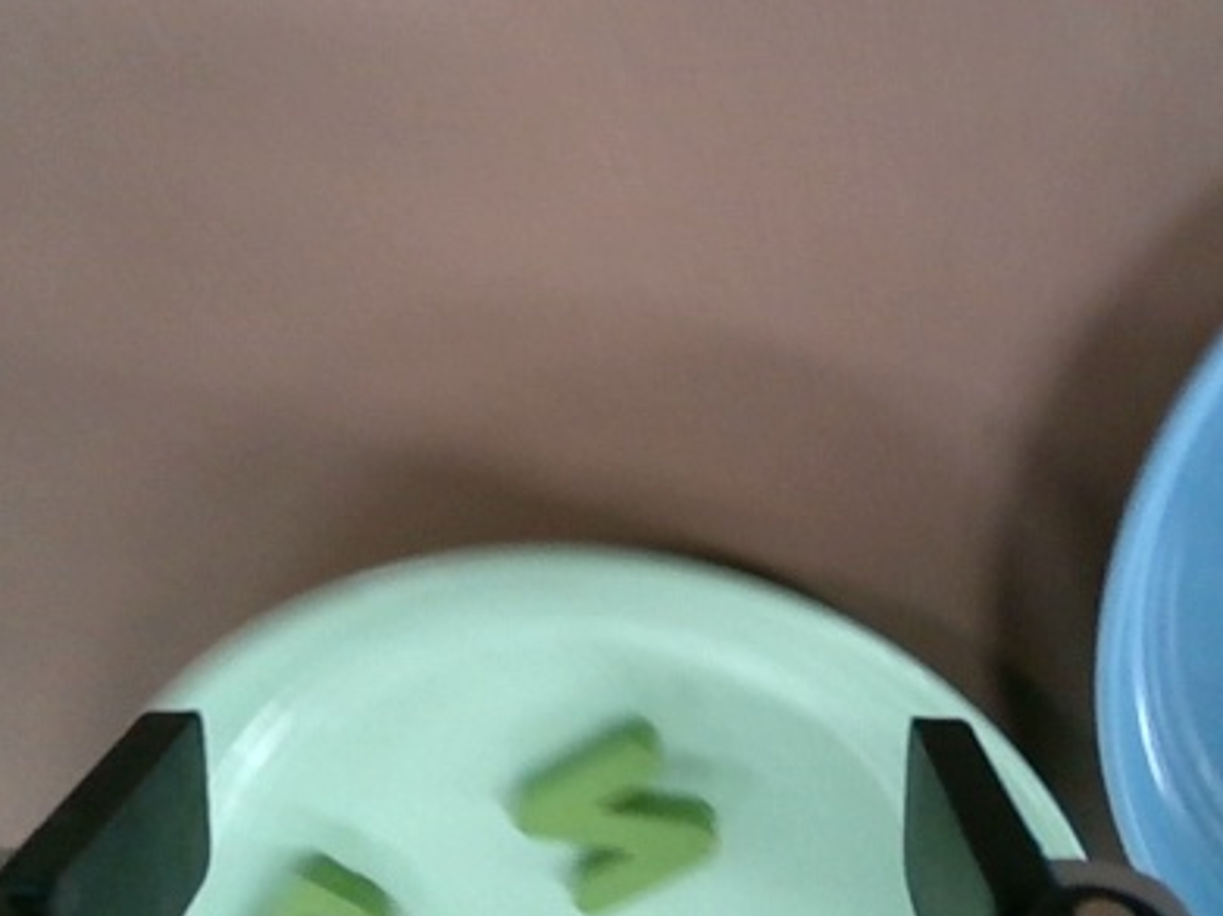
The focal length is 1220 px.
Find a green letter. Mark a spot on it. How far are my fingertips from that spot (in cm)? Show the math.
Where the fingertips would meet: at (556, 787), depth ~ 16.4 cm
Green letter: at (592, 801), depth ~ 23.3 cm
Ahead = object depth - fingertip depth = 23.3 - 16.4 = 6.9 cm
Right of the fingertips ~ 0.3 cm
Down from the fingertips ~ 2.9 cm
Total distance = sqrt(ahead**2 + right**2 + down**2) = sqrt(6.9**2 + 0.3**2 + 2.9**2) = 7.5 cm
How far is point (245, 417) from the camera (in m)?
0.230
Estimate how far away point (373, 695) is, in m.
0.235
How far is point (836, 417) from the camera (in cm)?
22.2
